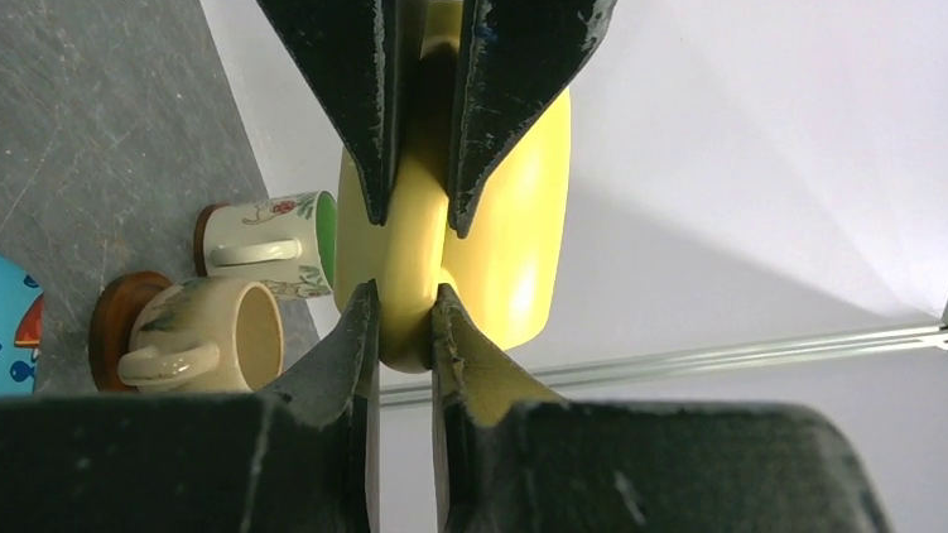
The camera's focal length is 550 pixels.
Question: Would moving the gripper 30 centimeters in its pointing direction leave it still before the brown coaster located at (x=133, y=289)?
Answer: no

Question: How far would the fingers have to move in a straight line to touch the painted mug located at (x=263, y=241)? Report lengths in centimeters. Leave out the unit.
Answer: 36.2

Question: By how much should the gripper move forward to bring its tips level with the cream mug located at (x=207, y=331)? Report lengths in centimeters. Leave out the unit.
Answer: 9.2

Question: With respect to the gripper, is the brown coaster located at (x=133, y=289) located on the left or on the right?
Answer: left

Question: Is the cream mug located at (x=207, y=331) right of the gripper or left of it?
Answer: left

